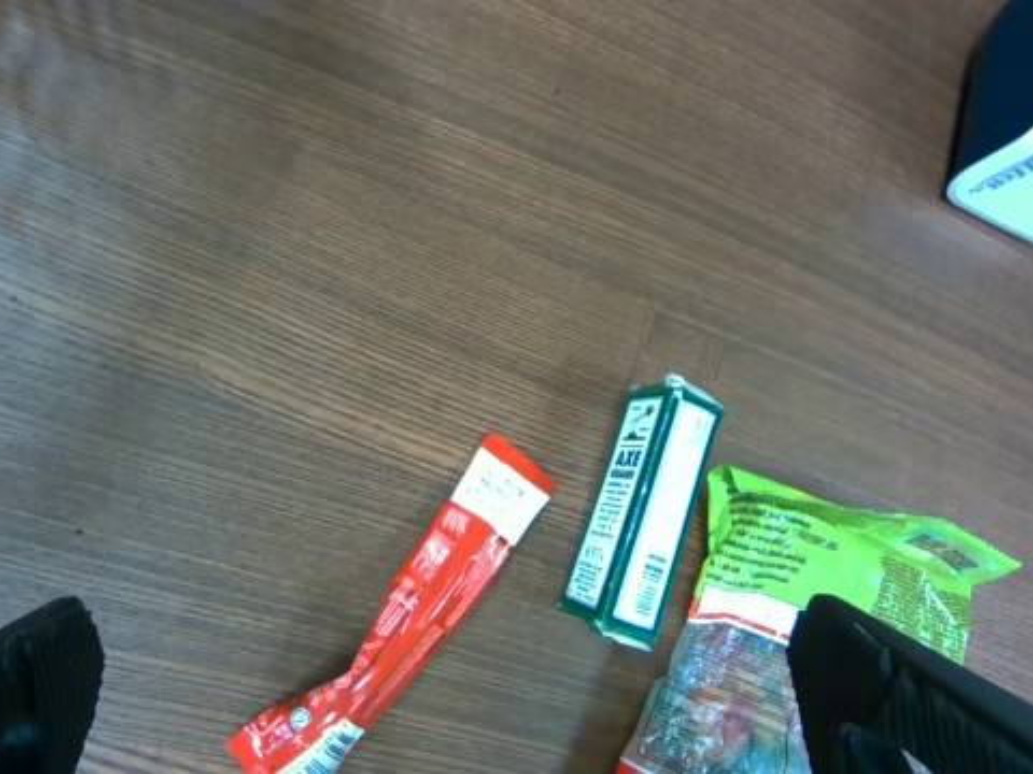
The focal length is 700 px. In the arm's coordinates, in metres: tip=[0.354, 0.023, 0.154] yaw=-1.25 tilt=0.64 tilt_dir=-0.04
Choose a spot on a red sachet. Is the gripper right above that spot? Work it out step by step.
Red sachet: pixel (298, 740)
Where the gripper would land: (326, 540)
Offset right in the picture ≈ -0.008 m
Offset up in the picture ≈ -0.067 m
Picture right, in the arm's axes = (cos(yaw), sin(yaw)) = (cos(-1.25), sin(-1.25)) = (0.315, -0.949)
Picture up, in the arm's axes = (-sin(yaw), cos(yaw)) = (0.949, 0.315)
Move = offset right * picture right + offset up * picture up = -0.008 * (0.315, -0.949) + (-0.067) * (0.949, 0.315) = (-0.066, -0.014) m
New position = tip + move = (0.354, 0.023) + (-0.066, -0.014) = (0.288, 0.009) m
Distance to move = sqrt((-0.066)^2 + (-0.014)^2) = 0.067 m
Lined up (within 0.02 m)? 0.067 >= 0.02, so no
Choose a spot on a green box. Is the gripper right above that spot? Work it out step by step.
Green box: pixel (616, 592)
Where the gripper would land: (326, 540)
Offset right in the picture ≈ 0.099 m
Offset up in the picture ≈ -0.017 m
Picture right, in the arm's axes = (cos(yaw), sin(yaw)) = (cos(-1.25), sin(-1.25)) = (0.315, -0.949)
Picture up, in the arm's axes = (-sin(yaw), cos(yaw)) = (0.949, 0.315)
Move = offset right * picture right + offset up * picture up = 0.099 * (0.315, -0.949) + (-0.017) * (0.949, 0.315) = (0.015, -0.099) m
New position = tip + move = (0.354, 0.023) + (0.015, -0.099) = (0.369, -0.076) m
Distance to move = sqrt(0.015^2 + (-0.099)^2) = 0.100 m
Lined up (within 0.02 m)? 0.100 >= 0.02, so no
